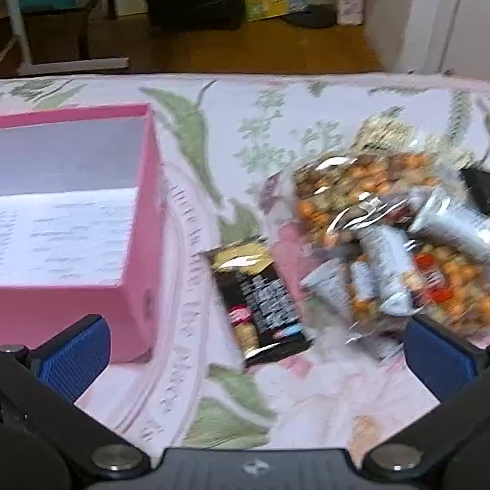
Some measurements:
Quick one: is the black packet seen at (263, 313) under 2 cm wide? Answer yes or no. -> no
Depth to the floral bedsheet seen at (227, 132), please. [cm] Digits only. -> 56.5
Taking depth into account, what's the distance between the floral bedsheet seen at (227, 132) and the black packet seen at (263, 313), in cm? Digits only. -> 26.0
